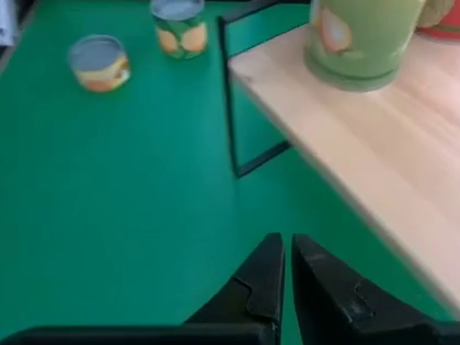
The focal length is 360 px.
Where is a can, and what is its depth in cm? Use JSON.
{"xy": [99, 60], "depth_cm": 42.1}
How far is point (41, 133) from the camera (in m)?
0.405
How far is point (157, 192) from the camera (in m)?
0.367
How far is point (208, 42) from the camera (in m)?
0.488
